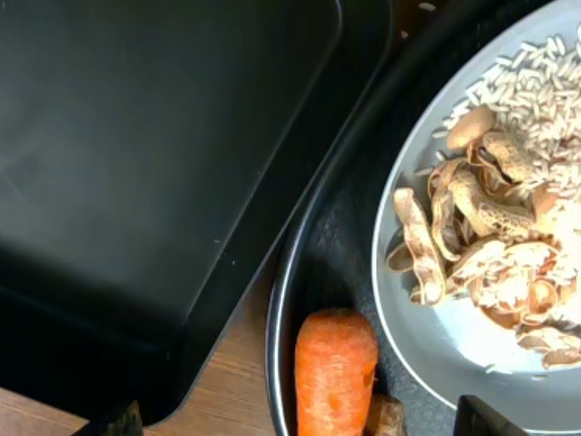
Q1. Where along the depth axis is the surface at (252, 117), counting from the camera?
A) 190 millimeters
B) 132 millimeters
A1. A

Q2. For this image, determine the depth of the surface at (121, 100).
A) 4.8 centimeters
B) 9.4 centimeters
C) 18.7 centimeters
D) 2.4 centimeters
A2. C

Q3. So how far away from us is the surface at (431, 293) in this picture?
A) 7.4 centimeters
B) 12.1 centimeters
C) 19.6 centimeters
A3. C

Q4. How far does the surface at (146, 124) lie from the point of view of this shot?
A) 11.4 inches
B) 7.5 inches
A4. B

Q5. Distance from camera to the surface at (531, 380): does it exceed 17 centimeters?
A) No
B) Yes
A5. B

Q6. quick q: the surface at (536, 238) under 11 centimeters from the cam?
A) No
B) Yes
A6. A

